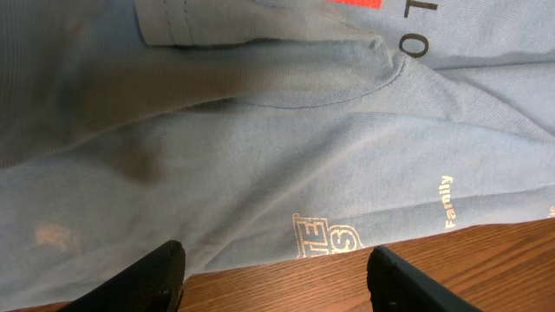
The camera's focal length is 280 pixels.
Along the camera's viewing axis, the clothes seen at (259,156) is 5.2 in out.
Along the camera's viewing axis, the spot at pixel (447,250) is 7.4 in out.
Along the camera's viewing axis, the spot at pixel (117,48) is 4.1 in out.
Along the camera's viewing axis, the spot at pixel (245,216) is 5.6 in out.
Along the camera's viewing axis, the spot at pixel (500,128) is 5.9 in out.
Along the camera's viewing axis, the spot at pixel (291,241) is 6.1 in out.
